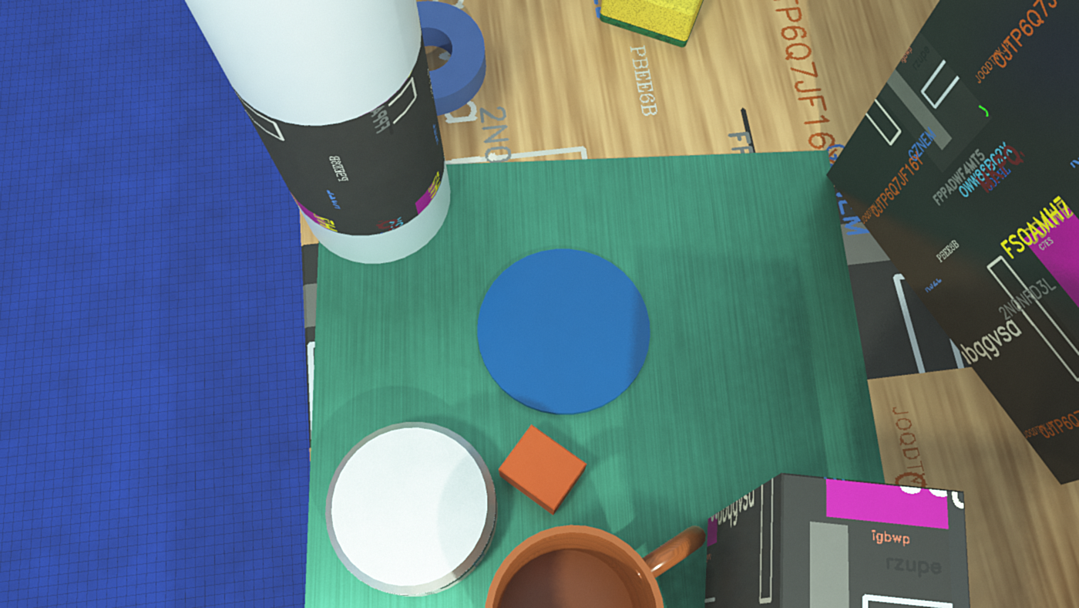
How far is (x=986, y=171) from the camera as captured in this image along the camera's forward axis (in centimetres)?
42.6

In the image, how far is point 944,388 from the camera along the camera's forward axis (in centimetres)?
51.1

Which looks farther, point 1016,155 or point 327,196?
point 327,196

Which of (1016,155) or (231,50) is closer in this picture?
(231,50)

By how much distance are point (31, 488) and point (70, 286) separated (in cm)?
31.7

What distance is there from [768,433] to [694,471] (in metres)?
0.047

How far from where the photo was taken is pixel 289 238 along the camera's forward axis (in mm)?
1473

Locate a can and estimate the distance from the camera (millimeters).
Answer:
(411, 509), 451 millimeters

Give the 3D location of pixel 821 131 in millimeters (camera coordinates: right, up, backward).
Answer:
(175, 107, -566)

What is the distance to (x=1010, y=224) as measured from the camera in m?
0.429

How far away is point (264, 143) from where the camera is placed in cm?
43.2

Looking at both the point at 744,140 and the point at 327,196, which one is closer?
the point at 327,196

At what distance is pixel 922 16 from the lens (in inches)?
23.43

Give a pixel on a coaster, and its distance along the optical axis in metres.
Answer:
(563, 332), 0.515 metres

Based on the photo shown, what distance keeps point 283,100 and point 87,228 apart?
127.4cm

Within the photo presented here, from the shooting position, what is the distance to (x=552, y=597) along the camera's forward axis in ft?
1.532

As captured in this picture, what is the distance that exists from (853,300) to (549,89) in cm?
22.5

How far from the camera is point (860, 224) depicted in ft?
1.786

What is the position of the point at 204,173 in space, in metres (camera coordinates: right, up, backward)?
(-0.556, 0.215, -1.511)
